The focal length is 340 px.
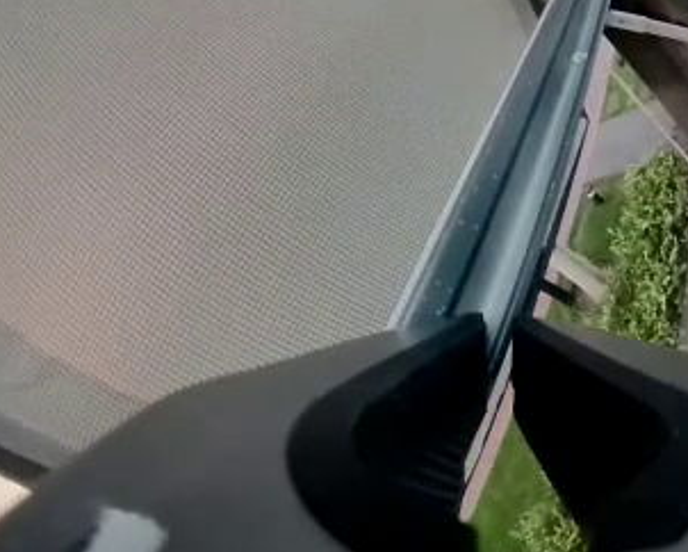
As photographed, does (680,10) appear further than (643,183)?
No

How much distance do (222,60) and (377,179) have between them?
0.19 m

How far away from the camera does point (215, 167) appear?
0.29 metres

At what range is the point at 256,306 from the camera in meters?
0.33

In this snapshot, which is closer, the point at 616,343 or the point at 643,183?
the point at 616,343

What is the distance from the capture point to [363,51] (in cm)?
31.8

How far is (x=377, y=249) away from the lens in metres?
0.38

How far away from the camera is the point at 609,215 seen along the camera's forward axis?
3962mm

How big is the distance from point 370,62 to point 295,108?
10.0 centimetres

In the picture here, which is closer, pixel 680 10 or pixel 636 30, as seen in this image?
pixel 680 10

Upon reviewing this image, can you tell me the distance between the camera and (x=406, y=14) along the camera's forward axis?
0.33 m

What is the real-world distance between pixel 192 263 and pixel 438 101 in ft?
1.04

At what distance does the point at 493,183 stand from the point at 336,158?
244 mm

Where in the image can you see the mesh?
(156, 76)

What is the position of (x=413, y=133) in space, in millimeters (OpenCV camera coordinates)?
(72, -161, 373)

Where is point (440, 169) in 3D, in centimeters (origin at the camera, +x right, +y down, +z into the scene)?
(11.4, -12.8, 40.6)

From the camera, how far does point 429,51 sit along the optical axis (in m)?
0.35

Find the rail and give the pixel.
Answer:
(543,122)

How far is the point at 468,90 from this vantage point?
396 mm
